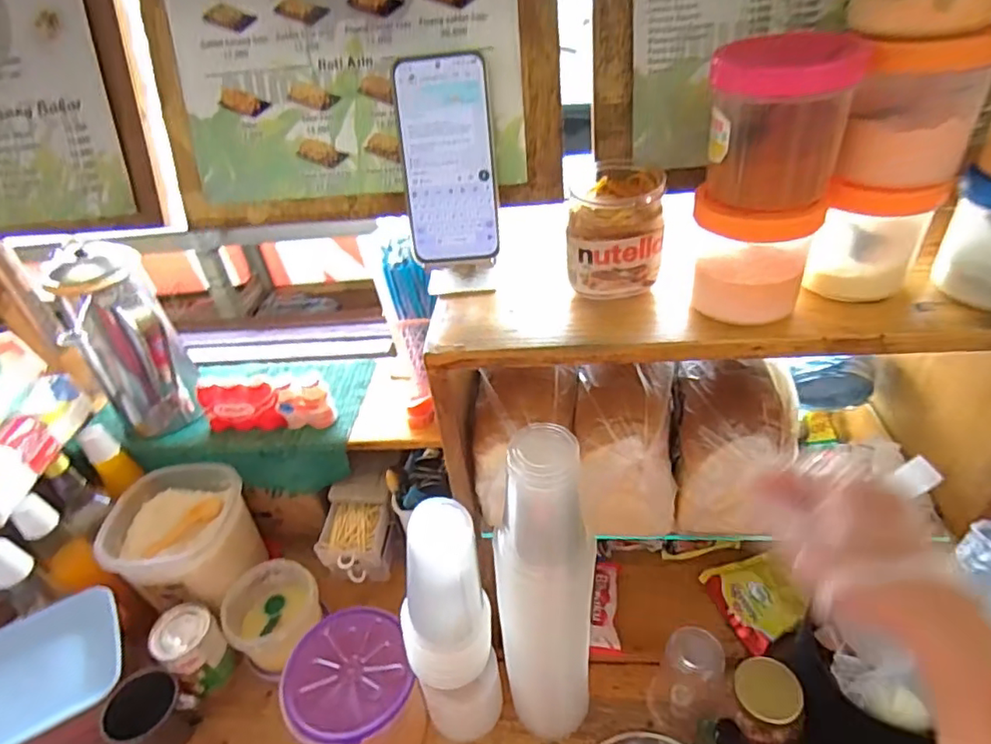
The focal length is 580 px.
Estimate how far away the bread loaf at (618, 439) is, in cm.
56.4
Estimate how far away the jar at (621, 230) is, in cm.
48.2
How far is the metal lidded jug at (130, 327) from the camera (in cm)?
78.7
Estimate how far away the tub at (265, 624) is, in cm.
78.9
